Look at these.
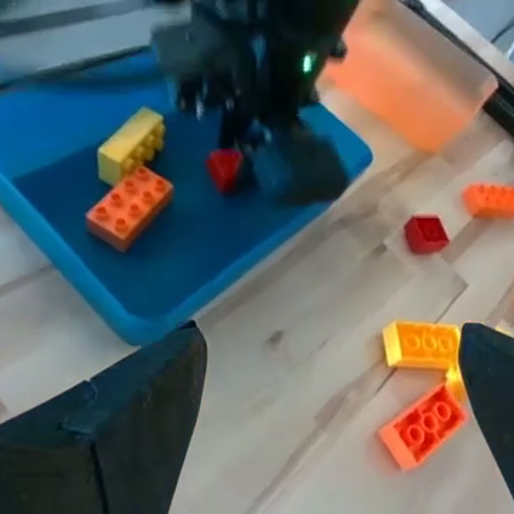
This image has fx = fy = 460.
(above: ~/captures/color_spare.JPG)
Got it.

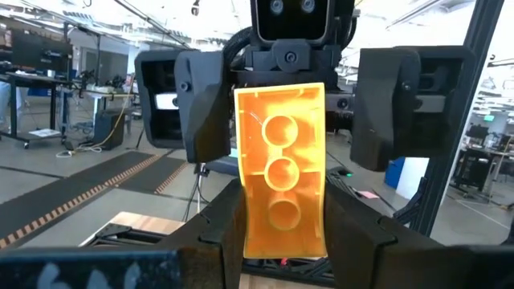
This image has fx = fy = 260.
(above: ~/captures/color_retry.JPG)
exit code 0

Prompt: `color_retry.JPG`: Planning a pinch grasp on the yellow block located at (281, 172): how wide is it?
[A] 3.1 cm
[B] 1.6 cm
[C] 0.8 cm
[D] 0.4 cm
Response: A

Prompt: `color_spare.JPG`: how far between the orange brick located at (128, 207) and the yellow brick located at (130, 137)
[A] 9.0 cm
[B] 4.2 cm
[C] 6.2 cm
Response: C

